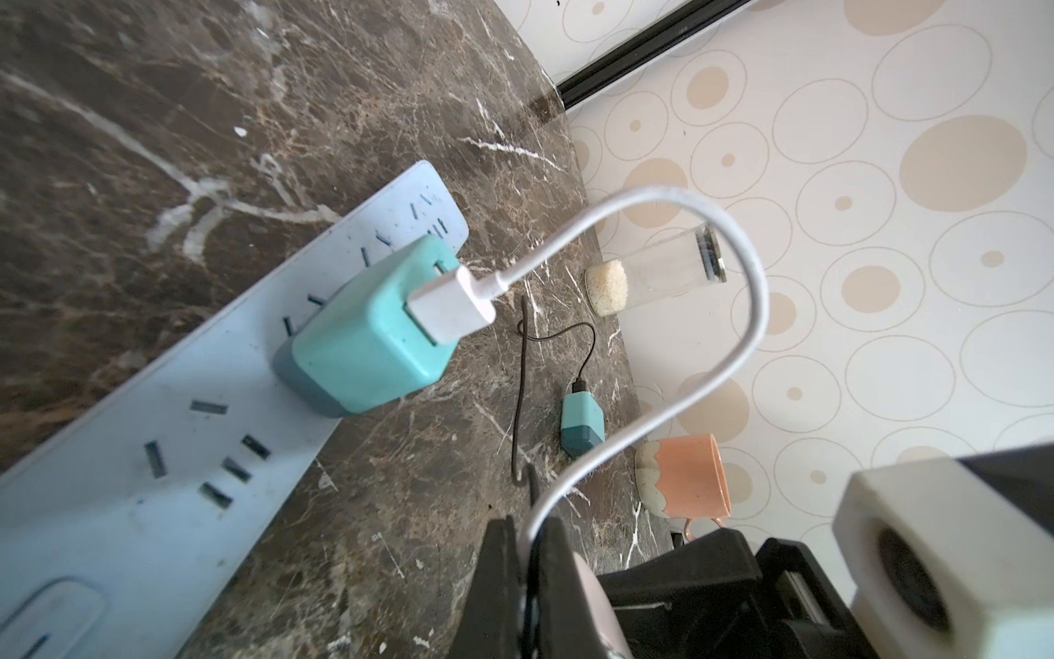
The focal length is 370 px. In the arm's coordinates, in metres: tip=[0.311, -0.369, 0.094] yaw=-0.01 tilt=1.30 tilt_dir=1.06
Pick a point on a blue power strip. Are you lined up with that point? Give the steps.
Blue power strip: at (171, 410)
Where the gripper would land if it went straight down: (324, 546)
Offset right in the image ~ -0.064 m
Offset up in the image ~ 0.023 m
Image right, in the arm's axes = (cos(yaw), sin(yaw)) = (cos(-0.01), sin(-0.01)) = (1.000, -0.010)
Image up, in the arm's axes = (-sin(yaw), cos(yaw)) = (0.010, 1.000)
Move = offset right * image right + offset up * image up = -0.064 * (1.000, -0.010) + 0.023 * (0.010, 1.000) = (-0.064, 0.024) m
Goal = tip + move = (0.311, -0.369) + (-0.064, 0.024) = (0.247, -0.345) m
Length of the move = sqrt((-0.064)**2 + 0.024**2) = 0.068 m
Lined up (within 0.02 m)? 0.068 >= 0.02, so no
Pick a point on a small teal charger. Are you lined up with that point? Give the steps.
Small teal charger: at (583, 426)
Where the gripper would land if it went straight down: (324, 546)
Offset right in the image ~ 0.188 m
Offset up in the image ~ 0.086 m
Image right, in the arm's axes = (cos(yaw), sin(yaw)) = (cos(-0.01), sin(-0.01)) = (1.000, -0.010)
Image up, in the arm's axes = (-sin(yaw), cos(yaw)) = (0.010, 1.000)
Move = offset right * image right + offset up * image up = 0.188 * (1.000, -0.010) + 0.086 * (0.010, 1.000) = (0.189, 0.084) m
Goal = tip + move = (0.311, -0.369) + (0.189, 0.084) = (0.500, -0.285) m
Length of the move = sqrt(0.189**2 + 0.084**2) = 0.207 m
Lined up (within 0.02 m)? 0.207 >= 0.02, so no
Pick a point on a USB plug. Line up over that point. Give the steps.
USB plug: at (451, 306)
Where the gripper would land if it went straight down: (324, 546)
Offset right in the image ~ -0.039 m, ignoring height (the point only appears right of the landing spot because of the viewpoint)
Offset up in the image ~ 0.044 m
Image right, in the arm's axes = (cos(yaw), sin(yaw)) = (cos(-0.01), sin(-0.01)) = (1.000, -0.010)
Image up, in the arm's axes = (-sin(yaw), cos(yaw)) = (0.010, 1.000)
Move = offset right * image right + offset up * image up = -0.039 * (1.000, -0.010) + 0.044 * (0.010, 1.000) = (-0.039, 0.044) m
Goal = tip + move = (0.311, -0.369) + (-0.039, 0.044) = (0.272, -0.325) m
Length of the move = sqrt((-0.039)**2 + 0.044**2) = 0.059 m
Lined up before moving (within 0.02 m)? 0.059 >= 0.02, so no
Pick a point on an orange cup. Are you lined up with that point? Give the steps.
Orange cup: at (684, 479)
Where the gripper would land if it went straight down: (324, 546)
Offset right in the image ~ 0.392 m
Offset up in the image ~ 0.075 m
Image right, in the arm's axes = (cos(yaw), sin(yaw)) = (cos(-0.01), sin(-0.01)) = (1.000, -0.010)
Image up, in the arm's axes = (-sin(yaw), cos(yaw)) = (0.010, 1.000)
Move = offset right * image right + offset up * image up = 0.392 * (1.000, -0.010) + 0.075 * (0.010, 1.000) = (0.393, 0.071) m
Goal = tip + move = (0.311, -0.369) + (0.393, 0.071) = (0.704, -0.298) m
Length of the move = sqrt(0.393**2 + 0.071**2) = 0.399 m
Lined up (within 0.02 m)? 0.399 >= 0.02, so no
